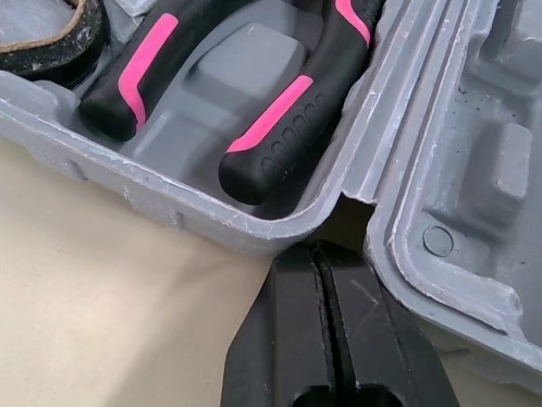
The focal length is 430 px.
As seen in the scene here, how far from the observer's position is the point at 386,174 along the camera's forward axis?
84 millimetres

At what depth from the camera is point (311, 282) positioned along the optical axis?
70 millimetres

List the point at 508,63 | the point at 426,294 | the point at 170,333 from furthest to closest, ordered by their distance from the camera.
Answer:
1. the point at 508,63
2. the point at 170,333
3. the point at 426,294

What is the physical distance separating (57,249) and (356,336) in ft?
0.244

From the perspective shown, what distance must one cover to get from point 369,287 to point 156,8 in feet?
0.264

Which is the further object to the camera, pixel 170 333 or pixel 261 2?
pixel 261 2

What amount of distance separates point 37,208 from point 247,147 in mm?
57

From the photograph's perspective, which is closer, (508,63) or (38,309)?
(38,309)

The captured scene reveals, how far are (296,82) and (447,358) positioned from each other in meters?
0.066

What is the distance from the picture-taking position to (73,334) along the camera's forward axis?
9.2cm

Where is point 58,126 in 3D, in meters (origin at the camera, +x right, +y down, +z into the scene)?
(-0.041, -0.015, 0.084)

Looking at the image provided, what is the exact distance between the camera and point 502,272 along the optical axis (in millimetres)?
101

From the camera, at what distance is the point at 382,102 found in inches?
3.58

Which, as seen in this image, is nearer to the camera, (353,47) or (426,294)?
(426,294)

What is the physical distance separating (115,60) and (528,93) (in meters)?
0.114

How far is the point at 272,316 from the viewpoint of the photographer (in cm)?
6.5

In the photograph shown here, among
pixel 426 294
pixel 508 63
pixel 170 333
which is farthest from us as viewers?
pixel 508 63

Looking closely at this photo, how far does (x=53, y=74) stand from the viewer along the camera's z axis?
0.099 metres

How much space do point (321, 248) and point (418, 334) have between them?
0.024 m

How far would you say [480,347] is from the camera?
73 mm

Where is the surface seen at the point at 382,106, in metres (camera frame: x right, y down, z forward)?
(0.024, -0.020, 0.090)

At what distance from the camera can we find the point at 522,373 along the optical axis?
0.074m

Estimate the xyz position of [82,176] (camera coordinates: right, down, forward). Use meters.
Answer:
(-0.040, -0.006, 0.091)
